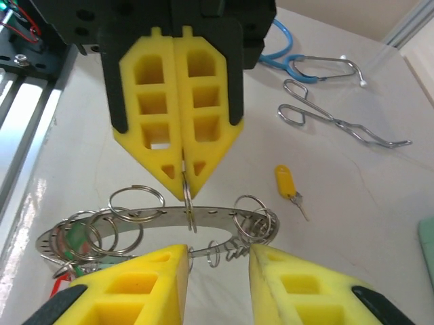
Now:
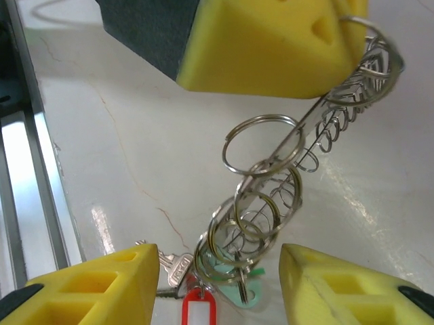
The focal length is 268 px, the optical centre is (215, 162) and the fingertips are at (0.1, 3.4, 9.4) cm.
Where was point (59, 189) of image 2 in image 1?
[35, 152]
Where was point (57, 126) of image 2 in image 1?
[64, 107]
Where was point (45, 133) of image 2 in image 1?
[53, 107]
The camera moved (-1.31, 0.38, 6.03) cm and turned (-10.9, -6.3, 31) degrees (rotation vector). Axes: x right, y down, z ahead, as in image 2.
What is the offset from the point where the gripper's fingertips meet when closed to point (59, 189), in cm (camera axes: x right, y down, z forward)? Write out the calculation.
Match in image 1: (35, 152)
Lens distortion: small
With the camera's turn undone = (35, 152) rotated by (10.9, 6.3, -31) degrees = (81, 186)
Parallax in x = 81 − 59 = 22 px
Pixels from centre = 81 − 215 = -134 px
Depth = (focal length × move right − pixels from centre × move ahead) / parallax = (268 × (-1.31) − (-134) × 6.03) / 22 = (-351.08 − (-808.02)) / 22 = 456.94 / 22 = 20.8 cm
Right of the camera ≈ -12.3 cm
Down from the camera ≈ 2.1 cm
Offset = (right, down, depth) − fingertips = (-12.3, 2.1, 20.8) − (0.1, 3.4, 9.4) = (-12.4, -1.3, 11.4) cm
Between the fingers? no
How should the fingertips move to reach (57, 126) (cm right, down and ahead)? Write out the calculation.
Match in image 1: (64, 107)
Lens distortion: small
With the camera's turn undone = (64, 107) rotated by (10.9, 6.3, -31) degrees = (77, 136)
Parallax in x = 77 − 57 = 20 px
Pixels from centre = 77 − 215 = -138 px
Depth = (focal length × move right − pixels from centre × move ahead) / parallax = (268 × (-1.31) − (-138) × 6.03) / 20 = (-351.08 − (-832.14)) / 20 = 481.06 / 20 = 24.1 cm
Right of the camera ≈ -14.4 cm
Down from the camera ≈ -3.2 cm
Offset = (right, down, depth) − fingertips = (-14.4, -3.2, 24.1) − (0.1, 3.4, 9.4) = (-14.5, -6.6, 14.7) cm
Between the fingers? no
